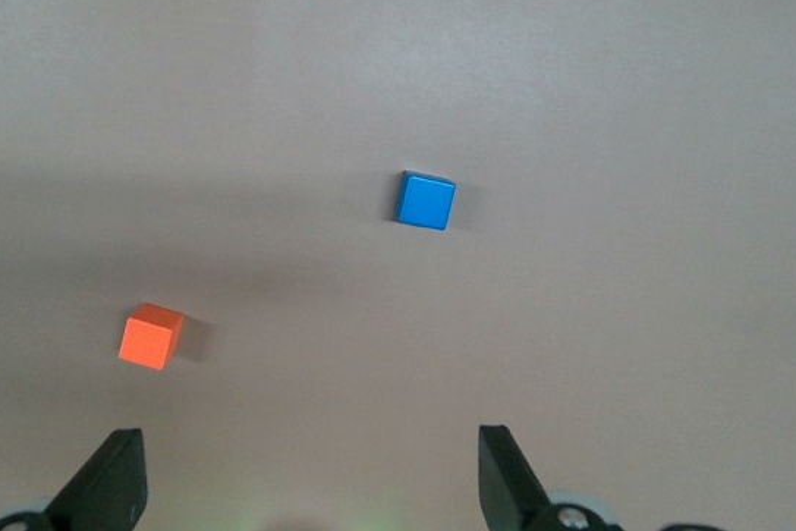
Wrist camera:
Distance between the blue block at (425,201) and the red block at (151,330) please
~32.2cm.

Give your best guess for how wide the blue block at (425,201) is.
~5.4cm.

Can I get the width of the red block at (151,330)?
~5.7cm.

